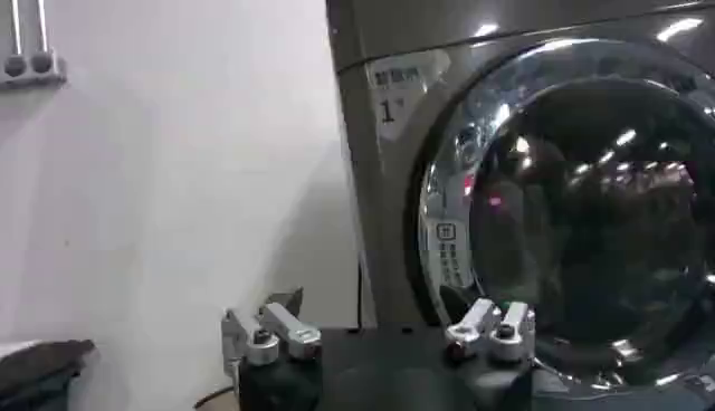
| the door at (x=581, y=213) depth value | 0.6m. |
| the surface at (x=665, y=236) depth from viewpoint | 0.6m. |
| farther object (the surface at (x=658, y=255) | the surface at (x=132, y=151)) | The surface at (x=132, y=151). |
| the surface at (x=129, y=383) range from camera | 1.3m. |
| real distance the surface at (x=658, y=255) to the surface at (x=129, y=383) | 1.6m. |
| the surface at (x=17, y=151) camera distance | 1.4m. |
